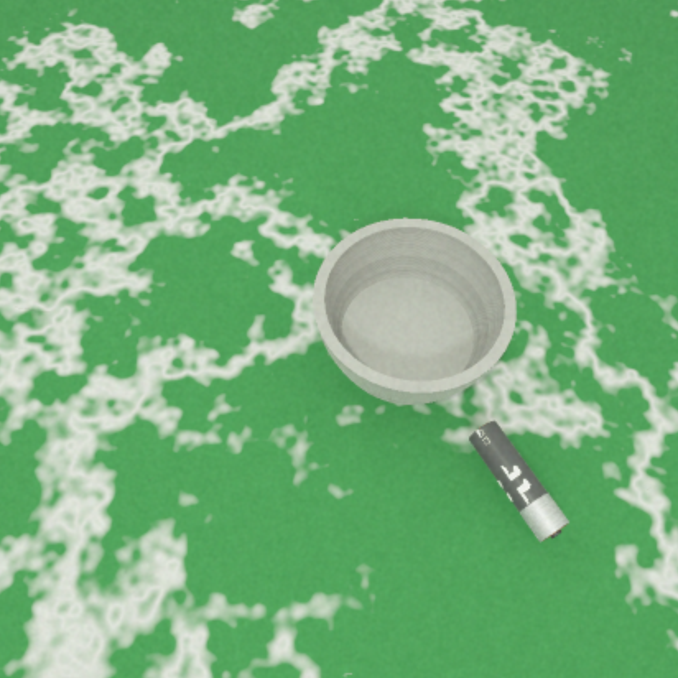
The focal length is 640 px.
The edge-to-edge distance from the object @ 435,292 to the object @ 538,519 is 17 mm.
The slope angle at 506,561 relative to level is 0°.
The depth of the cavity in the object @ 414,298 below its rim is 31 mm.
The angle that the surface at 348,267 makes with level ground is 78°.
